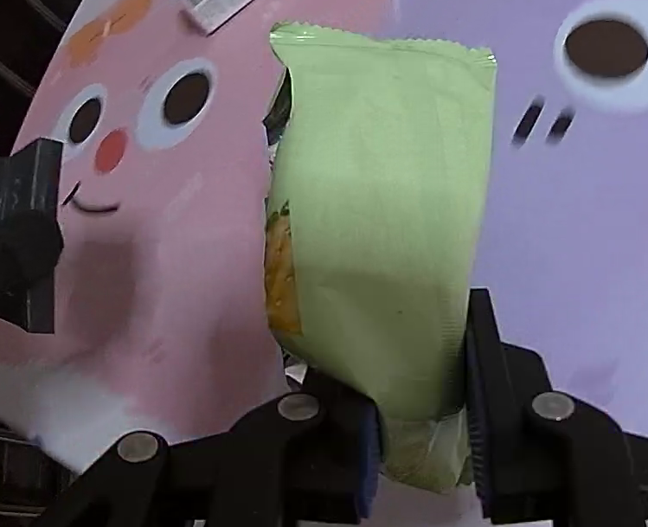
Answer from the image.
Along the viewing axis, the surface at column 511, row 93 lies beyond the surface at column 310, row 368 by 0.15 m.
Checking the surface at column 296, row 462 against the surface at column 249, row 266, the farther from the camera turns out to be the surface at column 249, row 266.
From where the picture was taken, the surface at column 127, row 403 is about 0.31 m away.
